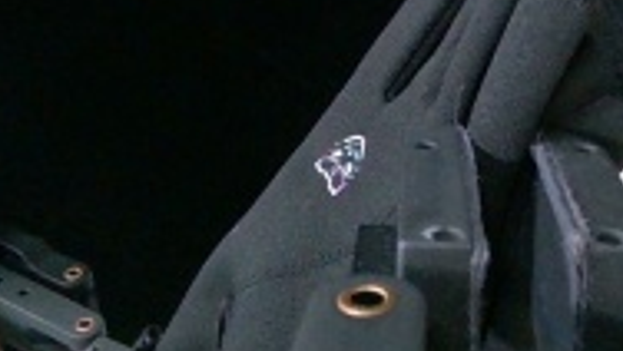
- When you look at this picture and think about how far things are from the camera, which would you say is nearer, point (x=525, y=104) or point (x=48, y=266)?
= point (x=525, y=104)
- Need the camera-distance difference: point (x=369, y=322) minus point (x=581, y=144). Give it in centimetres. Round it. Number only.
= -3
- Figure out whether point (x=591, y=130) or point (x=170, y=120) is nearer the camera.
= point (x=591, y=130)
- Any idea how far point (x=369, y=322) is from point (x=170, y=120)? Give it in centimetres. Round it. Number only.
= 91
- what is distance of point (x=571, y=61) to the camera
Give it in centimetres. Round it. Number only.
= 10
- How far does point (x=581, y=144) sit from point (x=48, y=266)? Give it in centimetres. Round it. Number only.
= 20
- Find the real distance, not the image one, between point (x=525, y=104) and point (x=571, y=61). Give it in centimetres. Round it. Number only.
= 1
